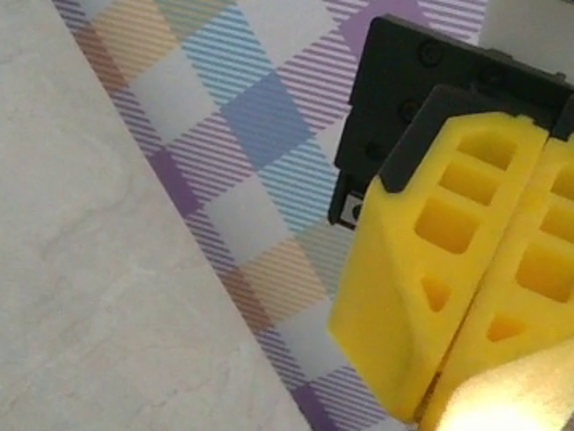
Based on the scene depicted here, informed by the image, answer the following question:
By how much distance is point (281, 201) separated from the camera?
0.771m

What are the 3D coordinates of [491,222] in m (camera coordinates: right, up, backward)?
(0.035, -0.001, -0.105)

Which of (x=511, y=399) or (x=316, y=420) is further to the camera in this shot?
(x=316, y=420)

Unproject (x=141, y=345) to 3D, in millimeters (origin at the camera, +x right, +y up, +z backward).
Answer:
(-132, -119, -585)

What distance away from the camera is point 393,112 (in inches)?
6.25

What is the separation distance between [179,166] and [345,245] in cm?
23.3

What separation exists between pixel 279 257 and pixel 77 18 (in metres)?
0.388

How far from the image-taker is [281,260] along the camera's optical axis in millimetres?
787

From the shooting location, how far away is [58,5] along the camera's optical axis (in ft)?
2.688

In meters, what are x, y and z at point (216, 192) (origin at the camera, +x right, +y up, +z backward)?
(-0.087, 0.028, -0.798)

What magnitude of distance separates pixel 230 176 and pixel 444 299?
0.700 metres

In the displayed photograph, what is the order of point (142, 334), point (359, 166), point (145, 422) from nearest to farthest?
point (359, 166) < point (145, 422) < point (142, 334)

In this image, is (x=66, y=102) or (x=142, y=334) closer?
(x=142, y=334)

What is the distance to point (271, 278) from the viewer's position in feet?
2.615

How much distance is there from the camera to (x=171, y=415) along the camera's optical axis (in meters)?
0.572

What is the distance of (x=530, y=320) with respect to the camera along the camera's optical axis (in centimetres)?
9.3

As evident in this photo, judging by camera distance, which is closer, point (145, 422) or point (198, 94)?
point (145, 422)

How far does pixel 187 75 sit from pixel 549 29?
671 millimetres

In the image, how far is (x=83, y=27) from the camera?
32.04 inches

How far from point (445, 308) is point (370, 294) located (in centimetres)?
1.6

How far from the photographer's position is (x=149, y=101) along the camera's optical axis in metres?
0.804

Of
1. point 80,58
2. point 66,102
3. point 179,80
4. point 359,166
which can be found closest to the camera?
point 359,166

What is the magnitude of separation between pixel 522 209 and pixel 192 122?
709 millimetres
